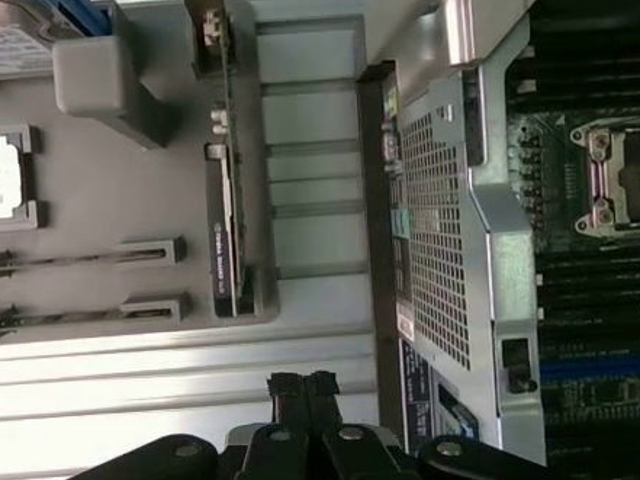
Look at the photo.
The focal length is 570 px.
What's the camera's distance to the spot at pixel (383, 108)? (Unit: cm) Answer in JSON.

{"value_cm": 35.0}

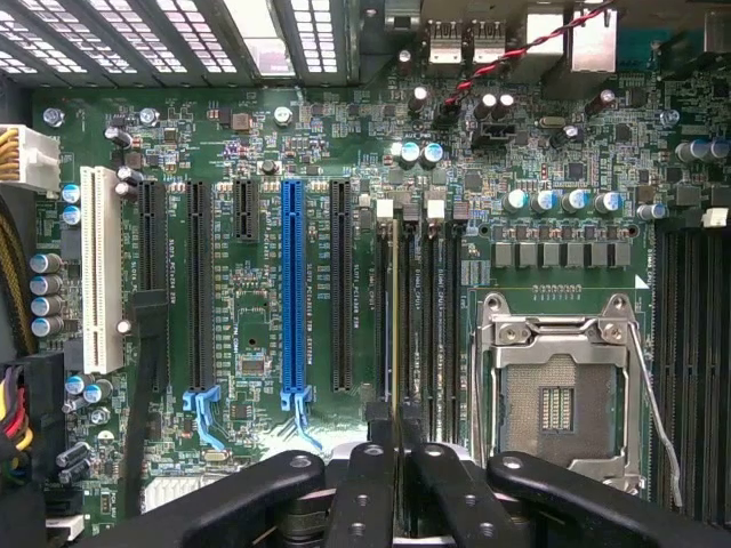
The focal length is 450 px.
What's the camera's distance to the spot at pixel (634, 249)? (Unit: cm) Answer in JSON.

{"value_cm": 19.9}

